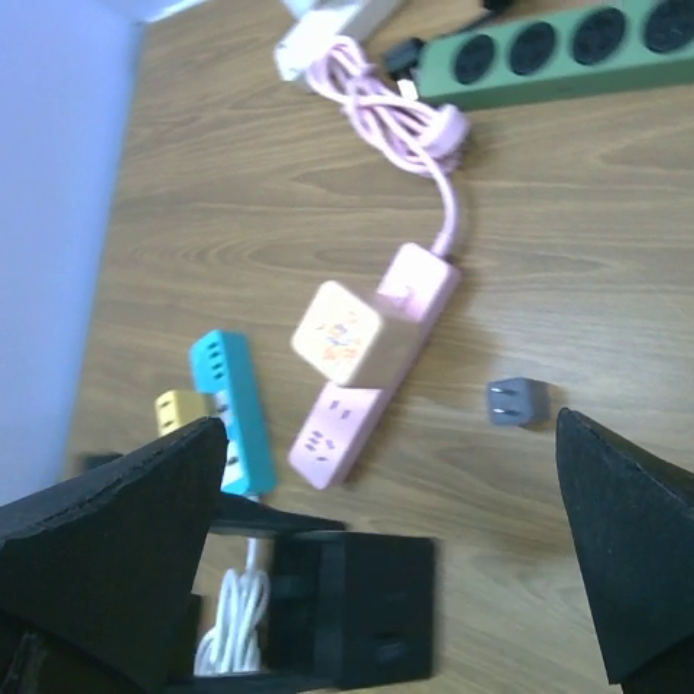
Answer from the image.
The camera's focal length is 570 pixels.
Input: In this photo, is the small grey plug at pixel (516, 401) on the left or the right side of the gripper?
Output: Right
Input: The gripper should line up with the socket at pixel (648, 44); which way should it move sideways?
Output: Right
Input: On screen, relative to the small grey plug, is the socket up or down?
Output: Up
